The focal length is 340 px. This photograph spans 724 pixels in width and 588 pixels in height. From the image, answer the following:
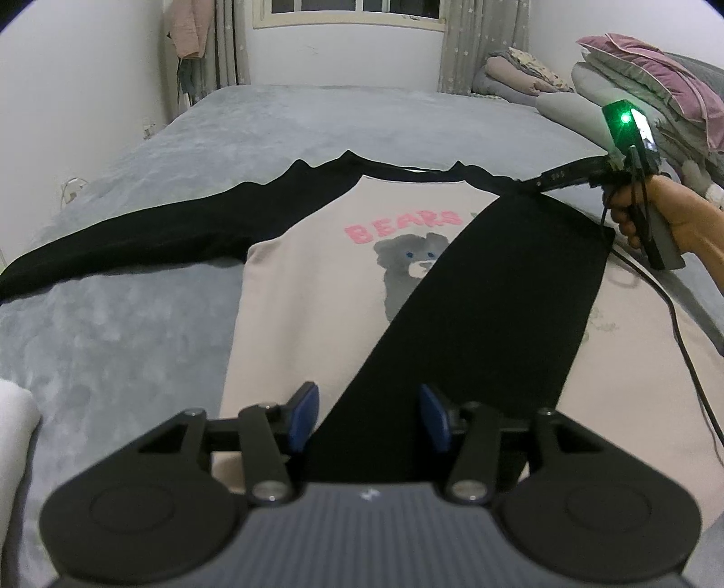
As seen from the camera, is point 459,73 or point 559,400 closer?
point 559,400

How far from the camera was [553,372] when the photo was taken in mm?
167

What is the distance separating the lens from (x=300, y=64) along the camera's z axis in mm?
1882

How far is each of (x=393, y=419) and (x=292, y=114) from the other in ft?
2.588

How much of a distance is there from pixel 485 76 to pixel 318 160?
2.287 metres

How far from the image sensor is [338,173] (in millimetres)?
360

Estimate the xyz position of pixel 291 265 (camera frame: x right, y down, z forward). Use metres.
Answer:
(-0.057, -0.034, 0.235)

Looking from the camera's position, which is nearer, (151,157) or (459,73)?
(151,157)

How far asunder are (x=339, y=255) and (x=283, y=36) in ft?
8.029

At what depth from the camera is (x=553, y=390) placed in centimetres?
15.9

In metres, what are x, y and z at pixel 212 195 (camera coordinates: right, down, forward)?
(-0.169, -0.125, 0.317)

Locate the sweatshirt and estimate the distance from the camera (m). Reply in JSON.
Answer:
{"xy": [317, 290], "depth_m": 0.221}

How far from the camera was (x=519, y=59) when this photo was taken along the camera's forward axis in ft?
5.285

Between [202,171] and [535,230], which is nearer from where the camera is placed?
[535,230]

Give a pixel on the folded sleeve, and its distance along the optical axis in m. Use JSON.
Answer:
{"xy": [489, 290], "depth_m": 0.220}

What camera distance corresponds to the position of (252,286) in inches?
8.54

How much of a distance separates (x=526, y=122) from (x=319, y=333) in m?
1.103

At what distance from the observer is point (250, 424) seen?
87 mm

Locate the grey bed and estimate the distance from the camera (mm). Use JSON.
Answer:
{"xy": [362, 122], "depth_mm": 631}

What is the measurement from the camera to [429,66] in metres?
2.046
